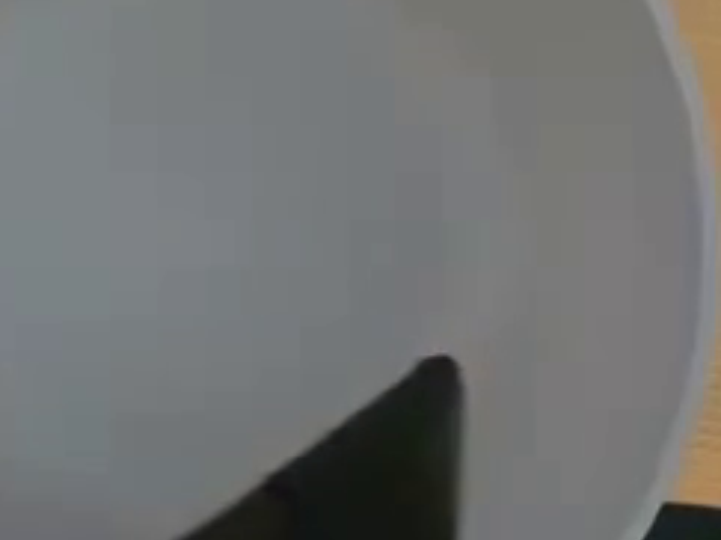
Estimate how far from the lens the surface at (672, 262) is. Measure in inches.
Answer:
6.0 inches
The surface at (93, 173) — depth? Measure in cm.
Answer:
20.2 centimeters
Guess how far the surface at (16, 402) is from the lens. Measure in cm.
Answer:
21.4 centimeters
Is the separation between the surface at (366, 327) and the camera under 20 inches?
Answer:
yes
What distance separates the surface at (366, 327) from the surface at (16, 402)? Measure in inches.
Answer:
2.9 inches
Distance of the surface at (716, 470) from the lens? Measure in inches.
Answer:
8.2 inches
